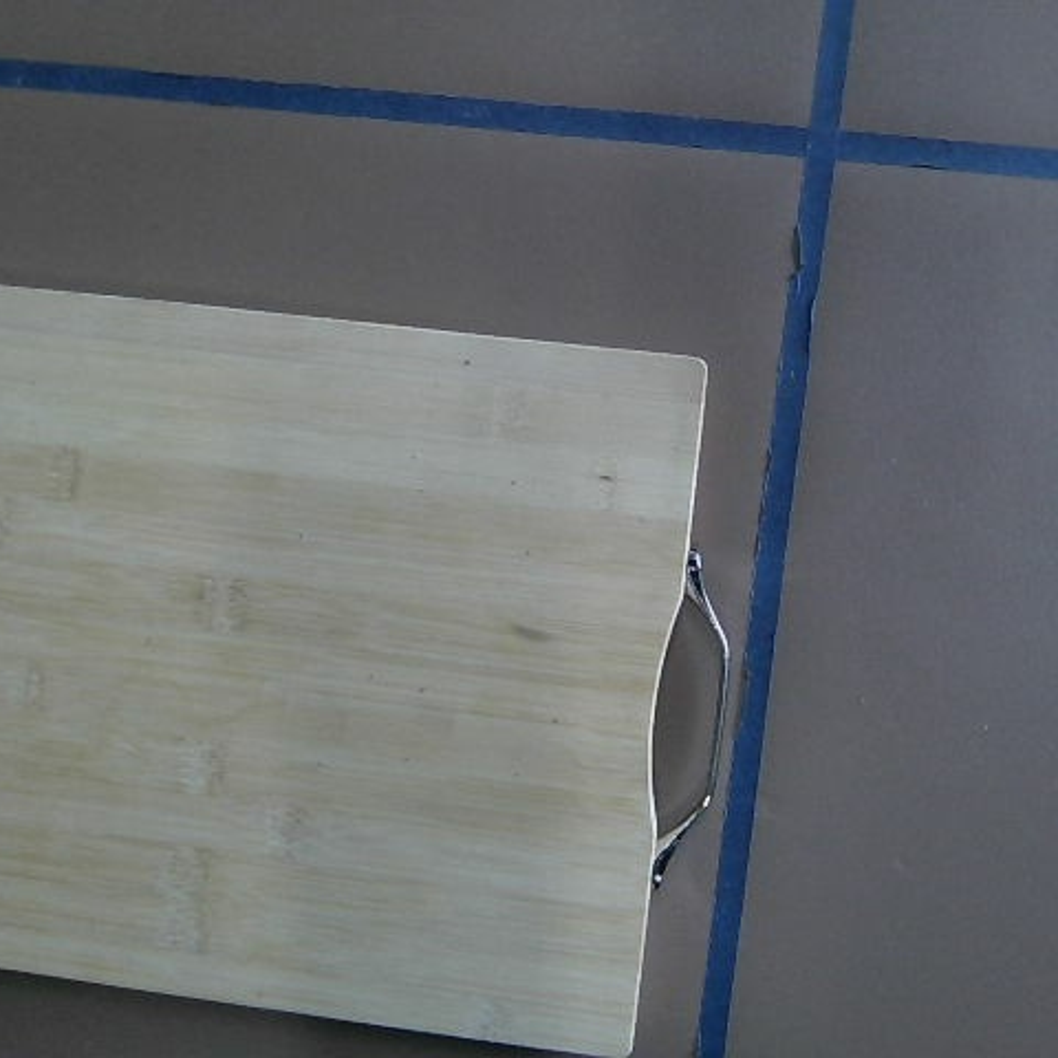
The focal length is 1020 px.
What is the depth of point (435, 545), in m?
0.35
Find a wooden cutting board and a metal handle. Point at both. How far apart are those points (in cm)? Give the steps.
Wooden cutting board: at (283, 607), depth: about 35.5 cm
Metal handle: at (695, 594), depth: about 35.6 cm
Gap in the image plane: about 14.4 cm
Depth gap = 35.6 - 35.5 = 0.1 cm
Distance = sqrt(gap in the image plane^2 + depth gap^2) = sqrt(14.4^2 + 0.1^2) = 14.4 cm
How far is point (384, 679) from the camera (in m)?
0.35
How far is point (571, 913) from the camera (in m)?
0.35
